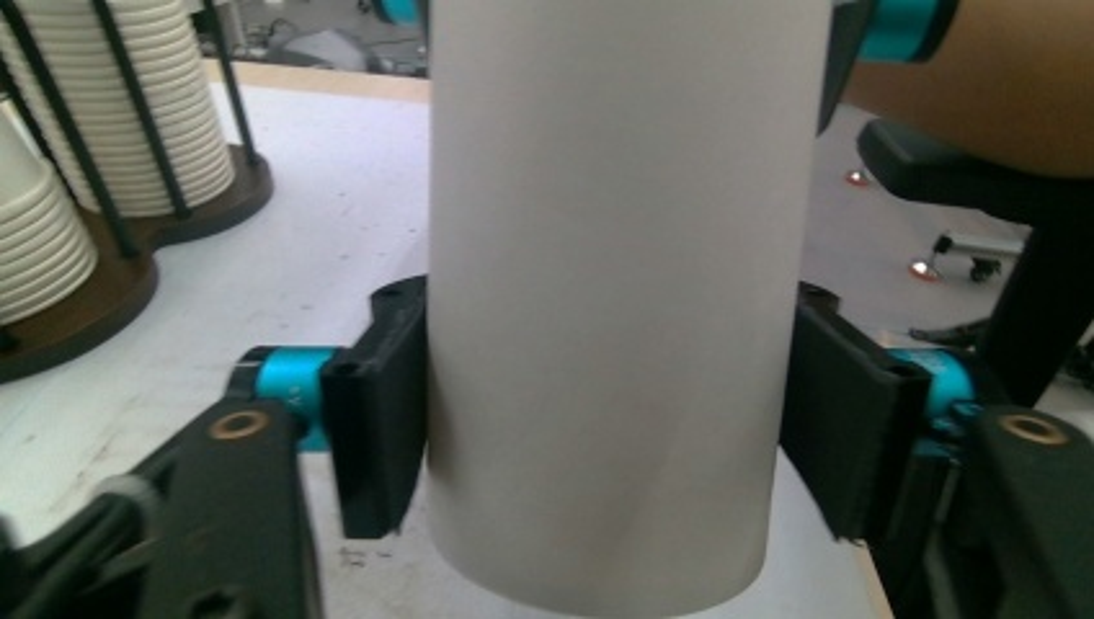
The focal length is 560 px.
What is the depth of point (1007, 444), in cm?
6.2
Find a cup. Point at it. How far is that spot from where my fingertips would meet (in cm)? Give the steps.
Where the fingertips would meet: pixel (594, 346), depth ≈ 11.4 cm
Cup: pixel (620, 297), depth ≈ 7.0 cm
Forward = object depth − fingertip depth = 7.0 − 11.4 = -4.4 cm
Right of the fingertips ≈ 0.0 cm
Down from the fingertips ≈ -0.9 cm
Total distance = √(forward² + right² + down²) = √((-4.4)² + 0.0² + (-0.9)²) = 4.5 cm
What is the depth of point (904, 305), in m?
1.31
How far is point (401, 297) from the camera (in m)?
0.10
